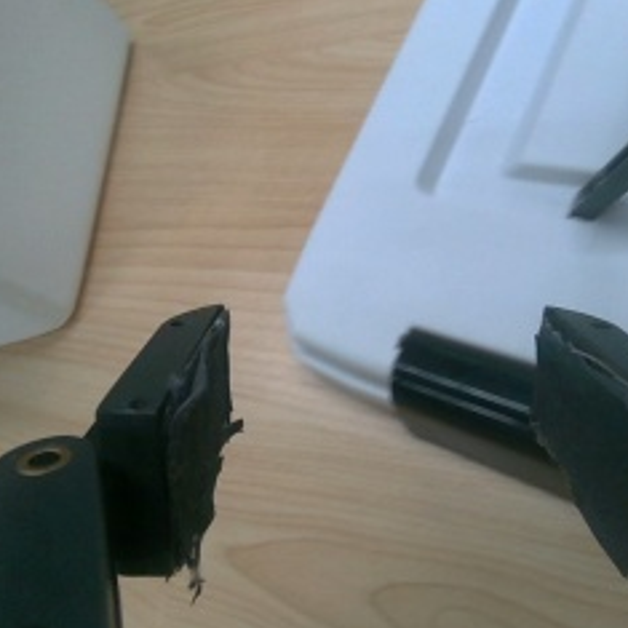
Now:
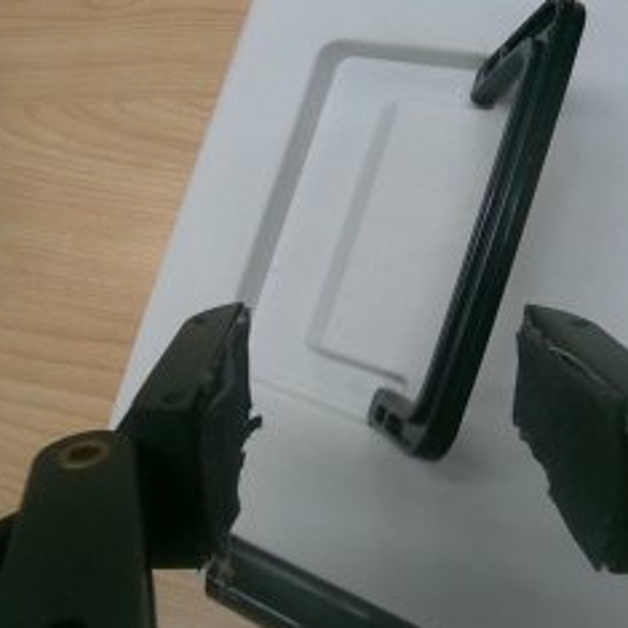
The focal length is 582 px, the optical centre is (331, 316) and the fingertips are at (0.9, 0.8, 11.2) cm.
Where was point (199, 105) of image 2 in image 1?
[391, 40]
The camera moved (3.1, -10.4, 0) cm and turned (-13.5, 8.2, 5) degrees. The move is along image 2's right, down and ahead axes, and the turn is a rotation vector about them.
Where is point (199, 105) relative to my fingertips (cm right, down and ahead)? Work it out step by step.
Match in image 1: (391, 40)
Lens distortion: small
With the camera's turn undone = (391, 40) rotated by (13.5, -8.2, -5) degrees = (275, -154)
Parallax in y = -154 - 105 = -259 px
Pixels from centre = -154 - 316 = -470 px
Depth = (focal length * move down - pixels from centre * move ahead) / parallax = (582 * (-10.4) - (-470) * 0) / (-259) = (-6052.8 - 0) / (-259) = -6052.8 / (-259) = 23.4 cm
Right of the camera = (x - centre x) * depth / focal length = (199 - 331) * 23.4 / 582 = -5.3 cm
Down from the camera = (y - centre y) * depth / focal length = (105 - 316) * 23.4 / 582 = -8.5 cm
Offset = (right, down, depth) - fingertips = (-5.3, -8.5, 23.4) - (0.9, 0.8, 11.2) = (-6.2, -9.3, 12.2) cm
Between the fingers? no
